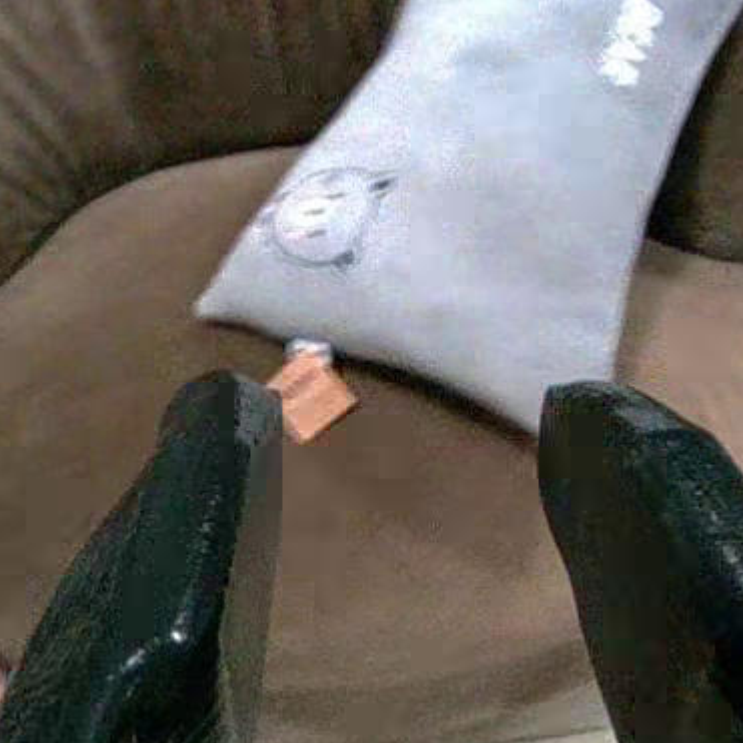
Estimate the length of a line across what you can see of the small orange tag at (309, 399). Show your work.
Physical span ≈ 4.7 cm
Opposite edges: (285, 366), (329, 425)
Apparent span = √((329 − 285)² + (425 − 366)²) = 74 px
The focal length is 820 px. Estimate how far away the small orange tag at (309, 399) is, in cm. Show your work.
Distance = focal length × physical span ÷ apparent span = 820 × 4.7 ÷ 74 = 52.1 cm
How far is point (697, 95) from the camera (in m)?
0.584
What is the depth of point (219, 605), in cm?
5.9
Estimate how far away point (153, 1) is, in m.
0.686
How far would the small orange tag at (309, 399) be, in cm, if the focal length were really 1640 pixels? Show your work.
Distance = focal length × physical span ÷ apparent span = 1640 × 4.7 ÷ 74 = 104.2 cm
